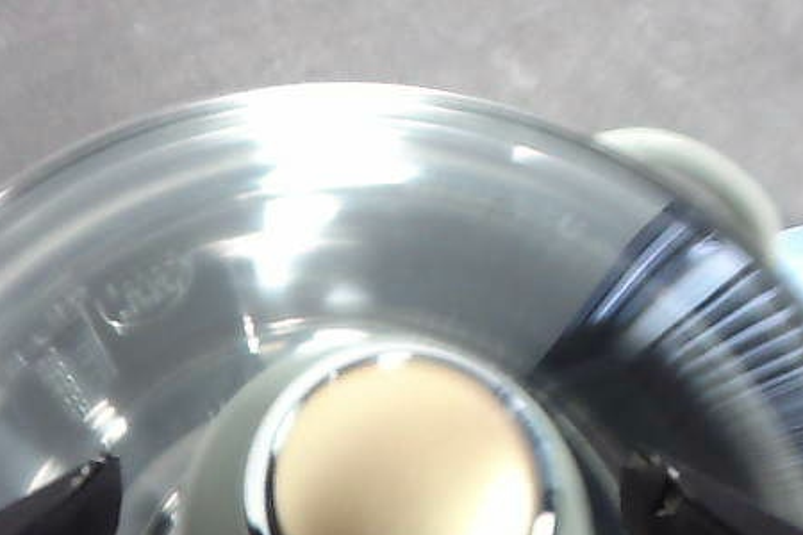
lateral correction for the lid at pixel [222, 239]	Left.
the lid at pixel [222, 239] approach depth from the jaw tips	88 millimeters.
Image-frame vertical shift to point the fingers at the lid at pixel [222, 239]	Up.
